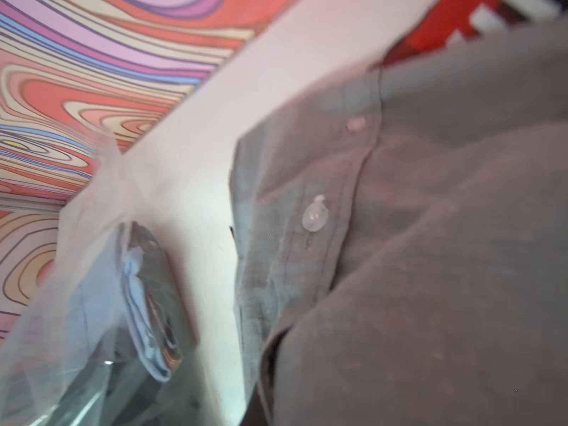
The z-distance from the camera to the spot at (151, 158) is 43.0 cm.
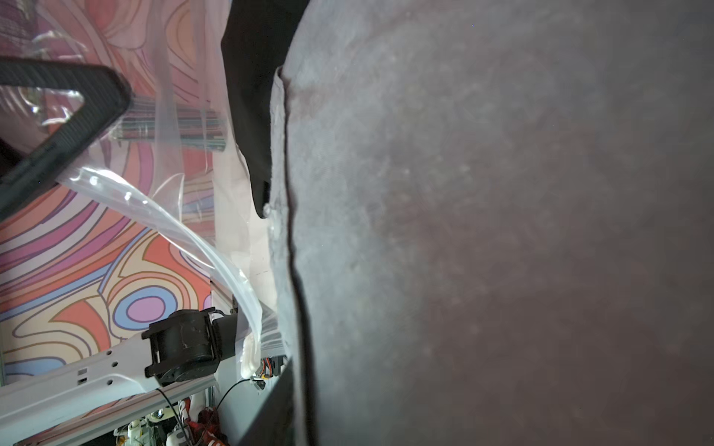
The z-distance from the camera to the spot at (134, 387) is 31.6 cm.
